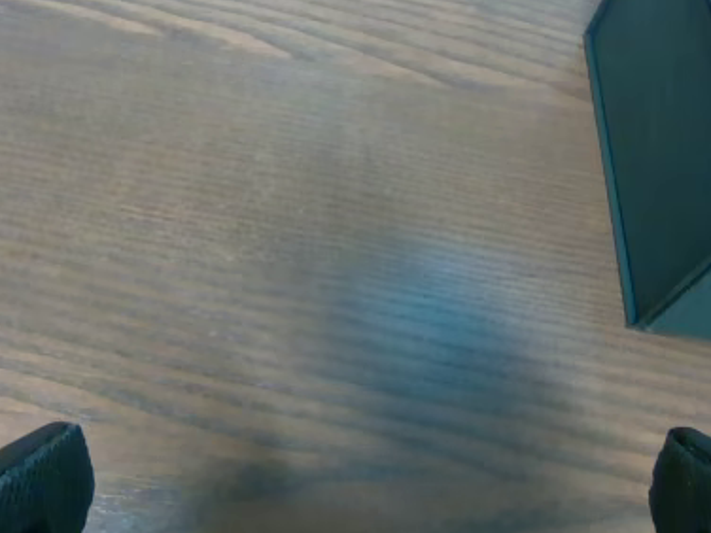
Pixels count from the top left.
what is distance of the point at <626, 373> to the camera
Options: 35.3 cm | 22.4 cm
22.4 cm

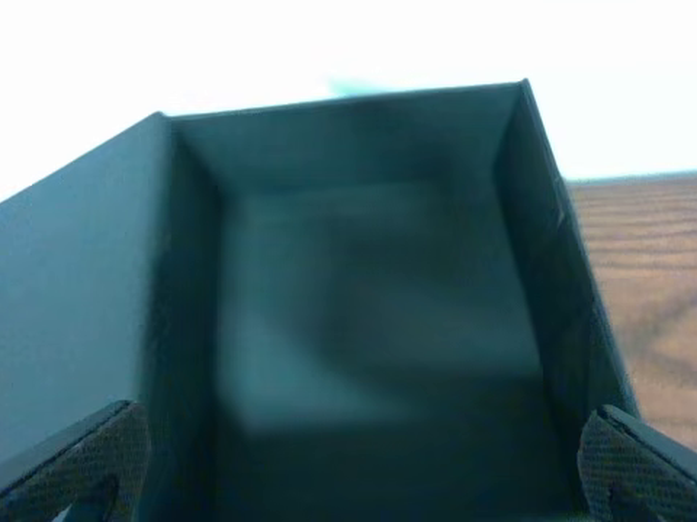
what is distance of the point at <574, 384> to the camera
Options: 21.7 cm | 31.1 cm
21.7 cm

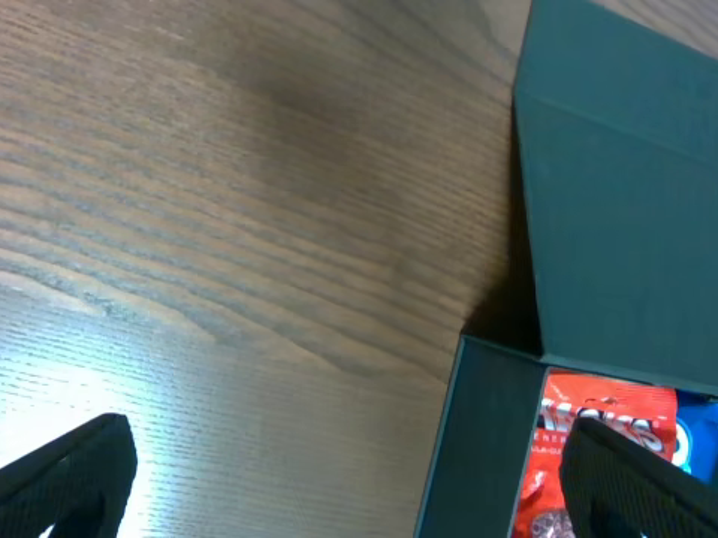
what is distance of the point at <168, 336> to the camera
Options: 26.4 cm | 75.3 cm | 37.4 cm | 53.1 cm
26.4 cm

